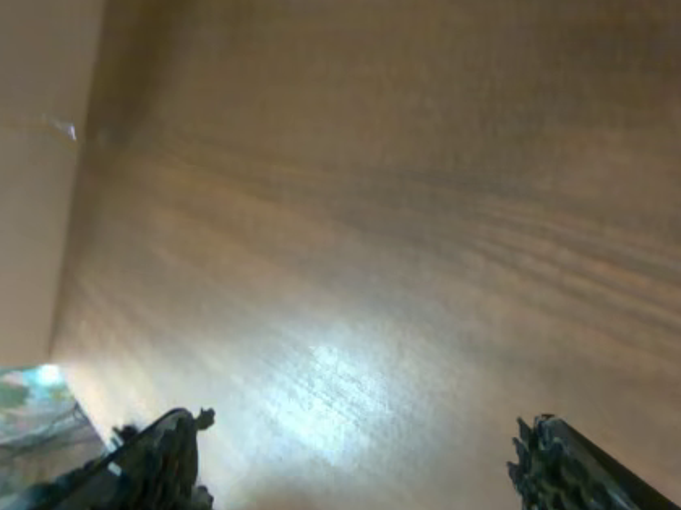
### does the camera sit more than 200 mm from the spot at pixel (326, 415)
Yes.

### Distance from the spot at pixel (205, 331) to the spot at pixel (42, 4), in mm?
Roughly 595 mm.

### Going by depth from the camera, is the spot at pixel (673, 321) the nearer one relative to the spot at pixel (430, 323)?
Yes.

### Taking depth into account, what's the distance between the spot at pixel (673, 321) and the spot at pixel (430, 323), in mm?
Roughly 136 mm.

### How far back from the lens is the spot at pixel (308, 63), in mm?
Roughly 442 mm.

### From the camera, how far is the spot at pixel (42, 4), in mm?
Roughly 777 mm.

